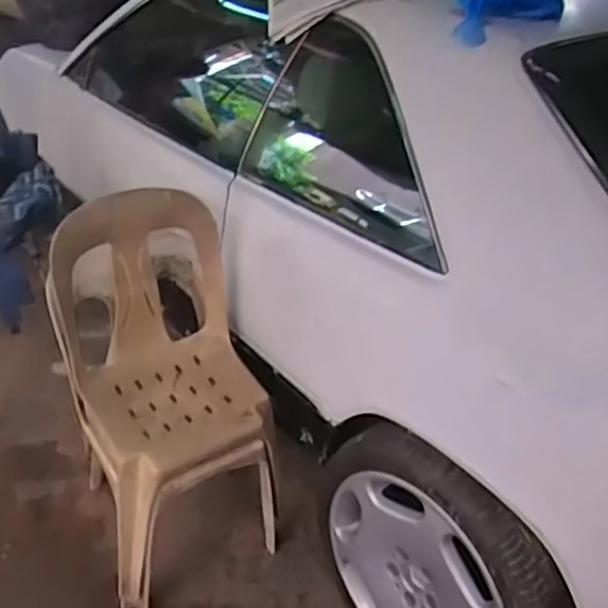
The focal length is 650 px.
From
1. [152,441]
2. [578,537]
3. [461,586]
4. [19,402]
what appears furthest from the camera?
[19,402]

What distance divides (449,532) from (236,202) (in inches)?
34.66

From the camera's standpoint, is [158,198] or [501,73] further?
[158,198]

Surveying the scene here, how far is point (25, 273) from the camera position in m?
1.888

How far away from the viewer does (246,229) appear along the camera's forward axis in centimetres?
155.7

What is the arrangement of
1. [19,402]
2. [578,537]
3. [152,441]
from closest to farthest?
[578,537] → [152,441] → [19,402]

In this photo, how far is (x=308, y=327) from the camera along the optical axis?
4.835 ft

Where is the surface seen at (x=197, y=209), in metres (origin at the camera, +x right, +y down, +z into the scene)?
(-0.237, -0.211, 1.445)

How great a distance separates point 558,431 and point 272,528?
86.7 cm

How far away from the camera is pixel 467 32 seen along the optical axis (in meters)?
1.213

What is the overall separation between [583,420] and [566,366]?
9.3 cm

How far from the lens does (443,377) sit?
4.007 ft

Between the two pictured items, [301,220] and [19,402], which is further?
[19,402]

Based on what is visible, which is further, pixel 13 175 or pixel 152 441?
pixel 13 175

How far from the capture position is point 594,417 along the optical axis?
1075 millimetres

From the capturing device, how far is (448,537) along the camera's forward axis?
1252mm

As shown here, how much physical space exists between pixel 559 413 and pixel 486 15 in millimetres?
762

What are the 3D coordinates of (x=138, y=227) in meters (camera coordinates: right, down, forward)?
(-0.362, -0.167, 1.411)

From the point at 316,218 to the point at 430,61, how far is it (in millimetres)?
400

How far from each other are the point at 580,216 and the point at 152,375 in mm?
993

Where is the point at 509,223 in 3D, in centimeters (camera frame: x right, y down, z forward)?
(35.9, -14.1, 113.8)

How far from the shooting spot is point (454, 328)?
1185 millimetres

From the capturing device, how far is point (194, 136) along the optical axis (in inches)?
101.01
